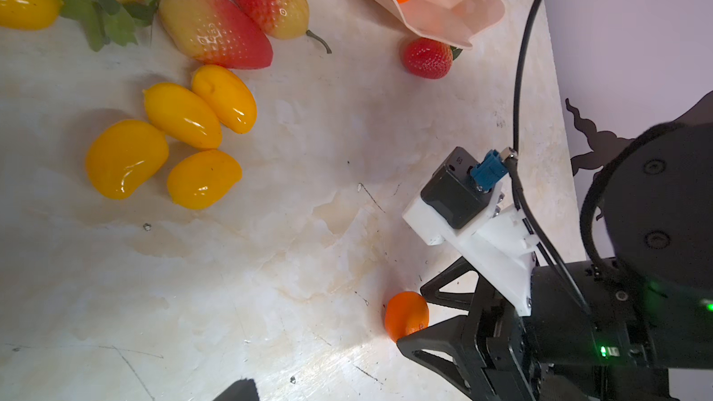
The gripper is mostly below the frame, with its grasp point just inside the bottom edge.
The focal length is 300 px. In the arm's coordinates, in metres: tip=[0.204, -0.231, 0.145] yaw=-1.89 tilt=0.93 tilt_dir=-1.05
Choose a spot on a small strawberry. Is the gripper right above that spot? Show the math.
Small strawberry: at (426, 58)
Spot straight below the gripper: (259, 341)
Gap right in the image ~ 0.131 m
Gap up in the image ~ 0.238 m
Image right, in the arm's axes = (cos(yaw), sin(yaw)) = (cos(-1.89), sin(-1.89)) = (-0.314, -0.949)
Image up, in the arm's axes = (-sin(yaw), cos(yaw)) = (0.949, -0.314)
Move = gap right * image right + gap up * image up = 0.131 * (-0.314, -0.949) + 0.238 * (0.949, -0.314) = (0.185, -0.199) m
Target = tip + move = (0.204, -0.231) + (0.185, -0.199) = (0.389, -0.430) m
Distance to move = sqrt(0.185**2 + (-0.199)**2) = 0.272 m
Lined up (within 0.02 m)? 0.272 >= 0.02, so no
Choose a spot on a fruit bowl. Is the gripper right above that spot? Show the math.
Fruit bowl: at (453, 7)
Spot straight below the gripper: (259, 341)
Gap right in the image ~ 0.159 m
Gap up in the image ~ 0.299 m
Image right, in the arm's axes = (cos(yaw), sin(yaw)) = (cos(-1.89), sin(-1.89)) = (-0.314, -0.949)
Image up, in the arm's axes = (-sin(yaw), cos(yaw)) = (0.949, -0.314)
Move = gap right * image right + gap up * image up = 0.159 * (-0.314, -0.949) + 0.299 * (0.949, -0.314) = (0.234, -0.245) m
Target = tip + move = (0.204, -0.231) + (0.234, -0.245) = (0.438, -0.476) m
Distance to move = sqrt(0.234**2 + (-0.245)**2) = 0.339 m
Lined up (within 0.02 m)? 0.339 >= 0.02, so no
